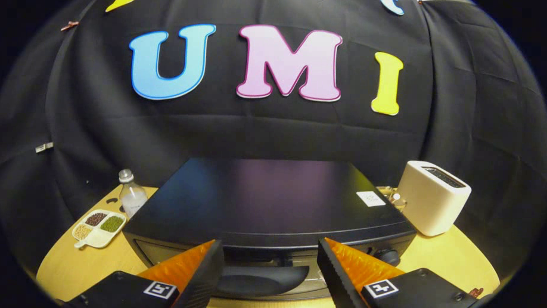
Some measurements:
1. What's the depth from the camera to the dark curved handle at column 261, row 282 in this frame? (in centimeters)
approx. 13.2 centimetres
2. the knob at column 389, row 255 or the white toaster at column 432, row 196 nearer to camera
the knob
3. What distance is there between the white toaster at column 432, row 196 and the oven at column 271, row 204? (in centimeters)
approx. 41.9 centimetres
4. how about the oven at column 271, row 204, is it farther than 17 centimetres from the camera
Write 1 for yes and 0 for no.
1
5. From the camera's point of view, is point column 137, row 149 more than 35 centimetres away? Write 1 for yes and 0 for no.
1
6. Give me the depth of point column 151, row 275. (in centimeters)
approx. 7.0 centimetres
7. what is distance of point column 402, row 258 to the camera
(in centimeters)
approx. 28.8 centimetres
